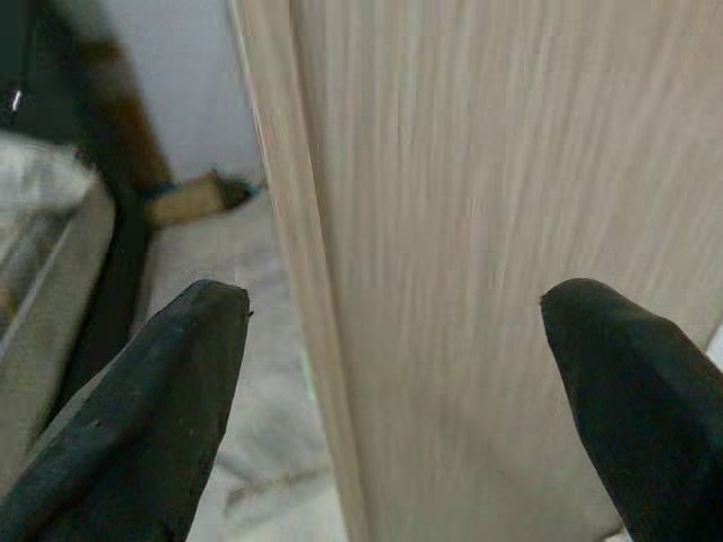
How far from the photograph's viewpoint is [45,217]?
1.019m

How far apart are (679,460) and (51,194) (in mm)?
1199

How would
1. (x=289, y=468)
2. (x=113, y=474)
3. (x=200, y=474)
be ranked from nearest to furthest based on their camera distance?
(x=113, y=474)
(x=200, y=474)
(x=289, y=468)

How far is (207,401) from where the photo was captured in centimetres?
7.8

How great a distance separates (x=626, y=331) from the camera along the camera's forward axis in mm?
73

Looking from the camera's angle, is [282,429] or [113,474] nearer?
[113,474]

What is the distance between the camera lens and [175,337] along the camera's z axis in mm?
70

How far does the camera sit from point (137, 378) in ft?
0.205

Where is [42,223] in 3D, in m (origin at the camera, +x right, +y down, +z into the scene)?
(-0.687, -0.093, 1.001)

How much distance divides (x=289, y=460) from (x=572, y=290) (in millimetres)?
907

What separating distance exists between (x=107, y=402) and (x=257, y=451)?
0.954 meters

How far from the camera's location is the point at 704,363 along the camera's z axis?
65 mm

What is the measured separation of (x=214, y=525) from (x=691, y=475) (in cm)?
91.4

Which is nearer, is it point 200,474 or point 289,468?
point 200,474

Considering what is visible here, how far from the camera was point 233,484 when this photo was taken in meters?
0.872

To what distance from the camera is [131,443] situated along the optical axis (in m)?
0.057

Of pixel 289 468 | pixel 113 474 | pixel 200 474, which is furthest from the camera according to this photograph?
pixel 289 468

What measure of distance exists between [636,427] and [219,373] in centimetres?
6.9

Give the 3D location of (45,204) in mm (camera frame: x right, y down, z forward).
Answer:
(-675, -131, 994)

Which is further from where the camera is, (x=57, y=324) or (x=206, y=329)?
(x=57, y=324)

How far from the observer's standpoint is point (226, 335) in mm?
88

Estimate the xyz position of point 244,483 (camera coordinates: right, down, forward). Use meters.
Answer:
(-0.218, 0.411, 0.872)
